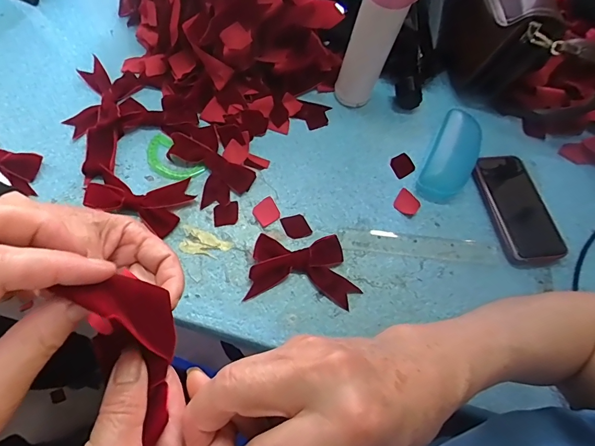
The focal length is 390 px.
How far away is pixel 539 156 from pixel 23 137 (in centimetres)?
78.5

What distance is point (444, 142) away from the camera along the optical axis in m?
0.598

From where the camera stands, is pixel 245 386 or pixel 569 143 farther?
pixel 569 143

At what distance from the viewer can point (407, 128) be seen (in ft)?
2.086

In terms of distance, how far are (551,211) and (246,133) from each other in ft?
1.471

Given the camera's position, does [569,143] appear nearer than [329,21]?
No

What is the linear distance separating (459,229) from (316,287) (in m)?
0.223

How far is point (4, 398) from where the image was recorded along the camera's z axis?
5.85 inches

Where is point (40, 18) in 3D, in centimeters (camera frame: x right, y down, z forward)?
(-45.1, -36.0, 63.9)

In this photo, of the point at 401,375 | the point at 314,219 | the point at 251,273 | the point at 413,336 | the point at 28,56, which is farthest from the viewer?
the point at 28,56

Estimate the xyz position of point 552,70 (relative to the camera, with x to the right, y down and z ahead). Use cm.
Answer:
(42.0, -25.2, 68.0)

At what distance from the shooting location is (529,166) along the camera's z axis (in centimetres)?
61.5

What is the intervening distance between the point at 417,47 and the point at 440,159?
0.615 ft

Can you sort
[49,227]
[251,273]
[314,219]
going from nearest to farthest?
[49,227] → [251,273] → [314,219]

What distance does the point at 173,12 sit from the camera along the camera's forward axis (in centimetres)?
56.6

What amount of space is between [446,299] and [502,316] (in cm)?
22.0

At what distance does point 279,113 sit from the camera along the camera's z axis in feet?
1.983

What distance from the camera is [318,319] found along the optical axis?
48.0cm

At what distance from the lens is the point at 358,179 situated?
0.574m

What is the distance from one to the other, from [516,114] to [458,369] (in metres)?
0.549

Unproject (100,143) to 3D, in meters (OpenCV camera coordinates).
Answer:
(-0.282, -0.113, 0.528)

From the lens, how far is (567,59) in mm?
609

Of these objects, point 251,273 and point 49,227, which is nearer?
point 49,227
